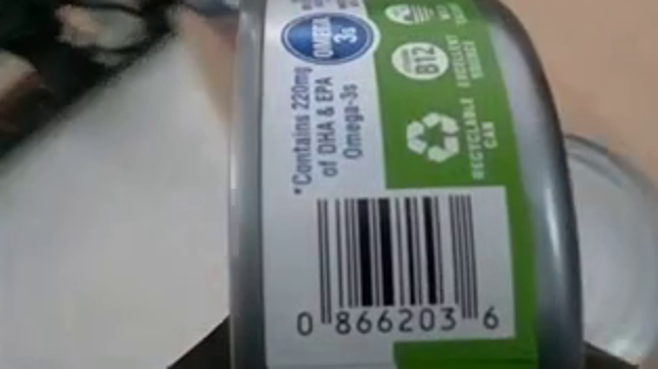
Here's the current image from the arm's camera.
depth from camera for pixel (24, 103)
[cm] No need to be exact. Reply in plain English.
Looking through the camera, pixel (24, 103) is about 71 centimeters away.
Tell me how far into the scene pixel (648, 72) sits, measured from the camera. [cm] No need to be exact. Reply in plain English.
The depth at pixel (648, 72) is 23 centimeters.
Can you tell how far pixel (49, 265) is from the camera (cm)? No need to be exact. Reply in plain English.
From the viewpoint of this photo, pixel (49, 265) is 58 centimeters away.
Which object lies further away from the lens, pixel (445, 216) or pixel (179, 216)? Reply in plain English.
Of the two, pixel (445, 216) and pixel (179, 216), the farther is pixel (179, 216).
please estimate depth for pixel (15, 13)
[cm] No need to be exact. Reply in plain English.
The distance from the camera to pixel (15, 13) is 58 centimeters.
What's the depth to pixel (189, 19) (cm)? No need to be exact. Reply in plain English.
Pixel (189, 19) appears at a camera distance of 38 centimeters.
Quick check: how far is pixel (179, 216) from pixel (15, 13) (cm)? No need to be exact. Reply in plain English.
In the real scene, pixel (179, 216) and pixel (15, 13) are separated by 24 centimeters, point to point.
Report the point-to-point distance between pixel (648, 72) and pixel (24, 103). [cm] No need to be exact. Reply in plain English.
Pixel (648, 72) and pixel (24, 103) sit about 65 centimeters from each other.
